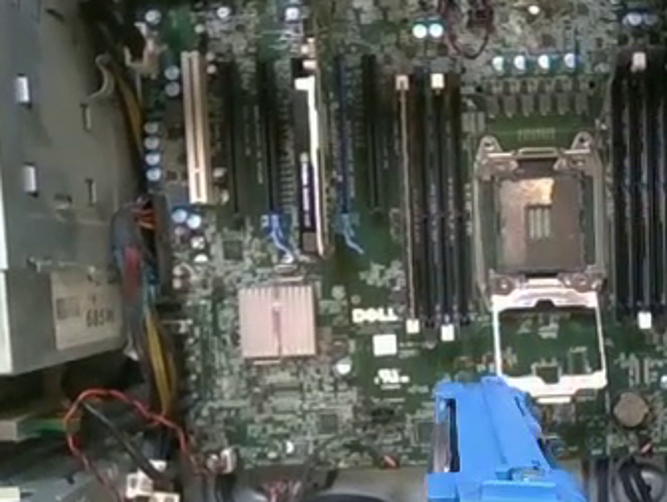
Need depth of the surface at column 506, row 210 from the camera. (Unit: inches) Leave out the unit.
18.6
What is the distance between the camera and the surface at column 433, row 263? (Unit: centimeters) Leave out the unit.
47.5
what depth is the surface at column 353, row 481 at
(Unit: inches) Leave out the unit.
19.2
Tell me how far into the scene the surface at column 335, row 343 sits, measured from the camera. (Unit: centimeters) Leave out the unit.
48.3
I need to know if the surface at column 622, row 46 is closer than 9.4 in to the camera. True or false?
False.
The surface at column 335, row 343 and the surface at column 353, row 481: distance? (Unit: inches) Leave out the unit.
3.5
